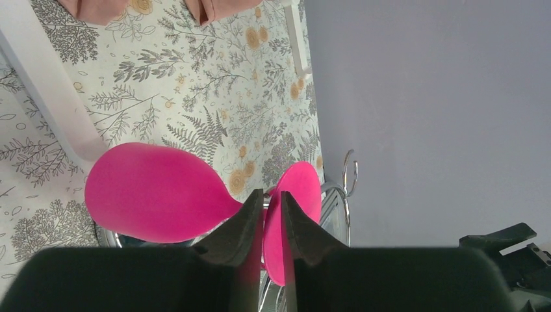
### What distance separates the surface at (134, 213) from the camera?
21.4 centimeters

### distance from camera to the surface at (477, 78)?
63.0 centimeters

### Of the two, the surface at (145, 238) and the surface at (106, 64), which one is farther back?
The surface at (106, 64)

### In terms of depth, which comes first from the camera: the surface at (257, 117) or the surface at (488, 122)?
The surface at (257, 117)

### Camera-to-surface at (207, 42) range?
42.3 centimeters

